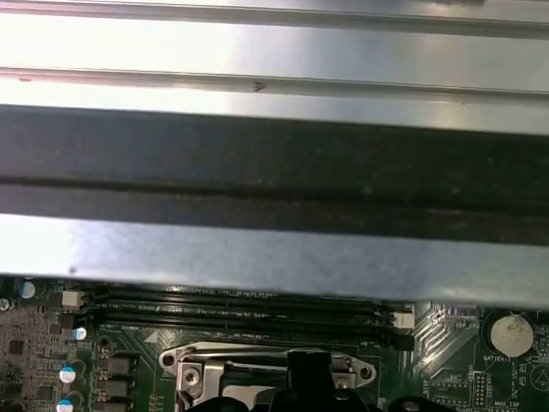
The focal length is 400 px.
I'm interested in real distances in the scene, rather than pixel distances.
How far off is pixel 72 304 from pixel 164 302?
3.9cm

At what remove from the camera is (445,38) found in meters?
0.223

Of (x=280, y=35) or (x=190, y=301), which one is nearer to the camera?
(x=190, y=301)

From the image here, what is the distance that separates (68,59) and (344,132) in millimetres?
237

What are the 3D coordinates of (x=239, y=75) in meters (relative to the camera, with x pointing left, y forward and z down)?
(0.020, 0.227, -0.074)

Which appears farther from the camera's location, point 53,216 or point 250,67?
point 250,67

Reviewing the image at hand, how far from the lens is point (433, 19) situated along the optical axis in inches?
8.75

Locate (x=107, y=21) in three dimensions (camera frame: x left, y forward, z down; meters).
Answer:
(0.095, 0.229, -0.105)

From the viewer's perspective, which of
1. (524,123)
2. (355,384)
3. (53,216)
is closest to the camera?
(53,216)

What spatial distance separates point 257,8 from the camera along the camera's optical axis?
0.227 meters

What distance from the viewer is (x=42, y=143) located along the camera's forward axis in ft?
0.141

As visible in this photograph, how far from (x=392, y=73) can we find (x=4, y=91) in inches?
8.66

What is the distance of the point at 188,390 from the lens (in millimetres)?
181

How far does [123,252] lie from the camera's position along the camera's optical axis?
0.141 ft

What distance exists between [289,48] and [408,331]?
6.41 inches

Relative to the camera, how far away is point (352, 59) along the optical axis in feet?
0.737

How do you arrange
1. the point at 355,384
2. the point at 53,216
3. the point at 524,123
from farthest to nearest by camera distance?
the point at 524,123 > the point at 355,384 > the point at 53,216

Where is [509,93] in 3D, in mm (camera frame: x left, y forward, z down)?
(-132, 219, -63)

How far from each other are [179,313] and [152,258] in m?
0.156

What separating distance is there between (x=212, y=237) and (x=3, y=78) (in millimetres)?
249

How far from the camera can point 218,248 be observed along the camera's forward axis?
4.3 cm

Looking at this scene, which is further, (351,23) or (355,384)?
(351,23)

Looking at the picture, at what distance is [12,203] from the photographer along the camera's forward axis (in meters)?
0.044
